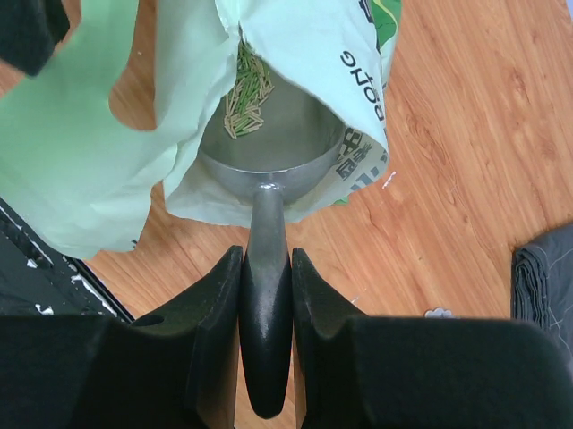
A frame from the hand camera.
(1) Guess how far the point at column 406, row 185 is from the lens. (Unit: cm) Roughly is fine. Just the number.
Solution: 41
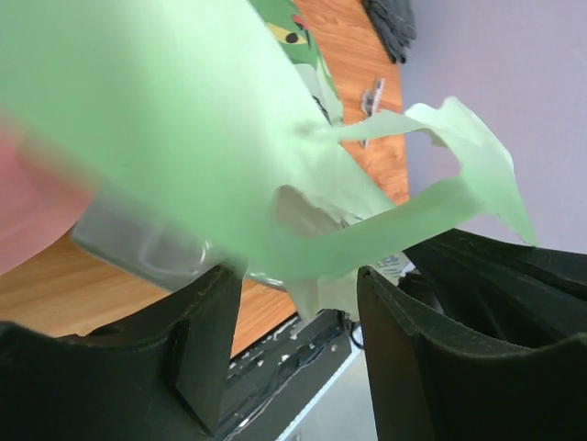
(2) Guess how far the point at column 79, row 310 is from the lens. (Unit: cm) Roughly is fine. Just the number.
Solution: 23
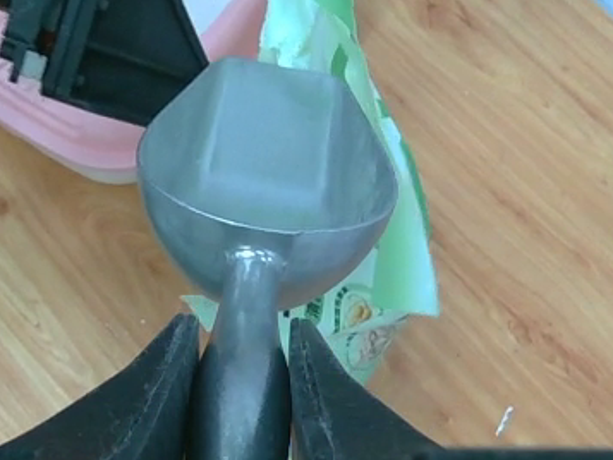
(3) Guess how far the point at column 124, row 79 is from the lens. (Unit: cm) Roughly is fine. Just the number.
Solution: 26
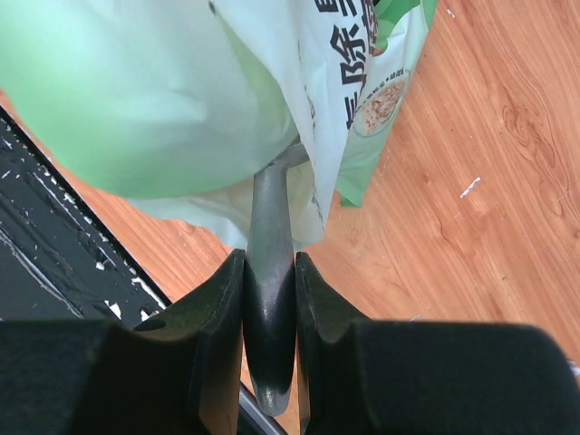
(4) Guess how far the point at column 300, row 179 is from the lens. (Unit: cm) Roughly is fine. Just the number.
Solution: 16
